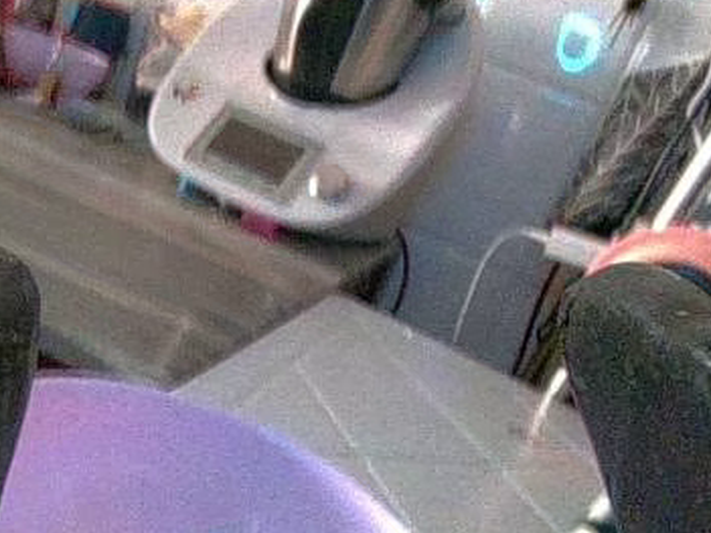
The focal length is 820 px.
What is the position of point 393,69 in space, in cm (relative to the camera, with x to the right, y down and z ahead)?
(3.8, -20.7, 87.0)

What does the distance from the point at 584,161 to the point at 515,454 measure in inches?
17.32

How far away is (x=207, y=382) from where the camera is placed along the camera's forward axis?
0.471m

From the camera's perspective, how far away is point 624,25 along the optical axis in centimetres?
100.3

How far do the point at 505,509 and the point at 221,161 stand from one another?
502mm

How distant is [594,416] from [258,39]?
88.8 centimetres

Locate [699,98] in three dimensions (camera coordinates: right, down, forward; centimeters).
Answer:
(31.3, -15.5, 79.8)

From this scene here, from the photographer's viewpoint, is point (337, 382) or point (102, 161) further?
point (102, 161)

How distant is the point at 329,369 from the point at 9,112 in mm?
593

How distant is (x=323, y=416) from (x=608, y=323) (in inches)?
16.61

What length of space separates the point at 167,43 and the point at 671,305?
1.129 meters

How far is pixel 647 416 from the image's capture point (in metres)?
0.087

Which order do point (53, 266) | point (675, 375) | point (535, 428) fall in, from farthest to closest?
point (535, 428), point (53, 266), point (675, 375)

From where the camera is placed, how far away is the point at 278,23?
36.56 inches

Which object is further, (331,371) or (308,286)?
(308,286)

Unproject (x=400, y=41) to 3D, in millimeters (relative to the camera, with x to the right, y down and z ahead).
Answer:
(43, -233, 856)

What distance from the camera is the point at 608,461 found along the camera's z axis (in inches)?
3.77

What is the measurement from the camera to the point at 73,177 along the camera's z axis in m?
0.800

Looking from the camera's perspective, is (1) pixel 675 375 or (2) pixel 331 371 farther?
(2) pixel 331 371

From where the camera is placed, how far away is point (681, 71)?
2.804ft

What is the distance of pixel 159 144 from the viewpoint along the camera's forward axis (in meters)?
0.864

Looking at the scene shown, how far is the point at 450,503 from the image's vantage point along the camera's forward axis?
1.544 ft

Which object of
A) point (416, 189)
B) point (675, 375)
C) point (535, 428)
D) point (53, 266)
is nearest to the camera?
point (675, 375)
